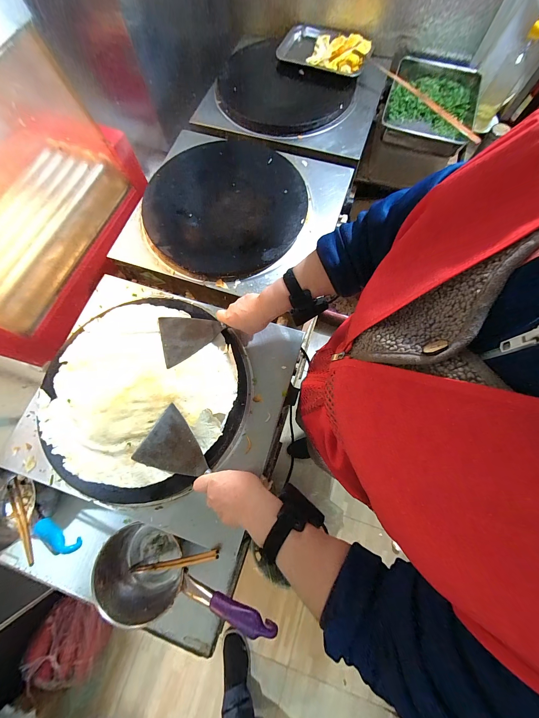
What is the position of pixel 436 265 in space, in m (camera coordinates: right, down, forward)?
(0.141, -0.079, 0.218)

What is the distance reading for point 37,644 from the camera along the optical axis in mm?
930

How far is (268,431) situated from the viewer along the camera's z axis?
510mm

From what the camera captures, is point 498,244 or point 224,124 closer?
point 498,244

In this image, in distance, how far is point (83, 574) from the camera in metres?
0.548

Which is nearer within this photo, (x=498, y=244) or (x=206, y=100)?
(x=498, y=244)

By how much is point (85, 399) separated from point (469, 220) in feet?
1.954

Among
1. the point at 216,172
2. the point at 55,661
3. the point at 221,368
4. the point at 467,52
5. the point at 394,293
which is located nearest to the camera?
the point at 394,293

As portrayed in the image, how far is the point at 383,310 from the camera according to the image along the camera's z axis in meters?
0.238

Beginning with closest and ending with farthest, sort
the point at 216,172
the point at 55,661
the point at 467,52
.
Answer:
the point at 216,172
the point at 467,52
the point at 55,661

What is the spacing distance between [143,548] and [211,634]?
0.214 metres

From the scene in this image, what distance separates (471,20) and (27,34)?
1001 mm

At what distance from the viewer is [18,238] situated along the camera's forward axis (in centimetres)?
59.9

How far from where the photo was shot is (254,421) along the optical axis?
20.24 inches

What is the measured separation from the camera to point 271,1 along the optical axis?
2.544 ft

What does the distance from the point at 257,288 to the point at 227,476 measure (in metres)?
0.390

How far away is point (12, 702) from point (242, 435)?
4.457 ft

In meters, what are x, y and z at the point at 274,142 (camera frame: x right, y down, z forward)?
(0.012, -0.578, 0.691)

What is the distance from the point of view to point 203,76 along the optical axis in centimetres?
76.2

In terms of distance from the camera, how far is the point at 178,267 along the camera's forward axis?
1.930ft

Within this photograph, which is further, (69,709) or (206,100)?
(69,709)

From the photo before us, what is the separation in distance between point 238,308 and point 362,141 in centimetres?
60.3

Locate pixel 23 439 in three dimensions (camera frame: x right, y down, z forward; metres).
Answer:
(-0.474, 0.156, 0.501)
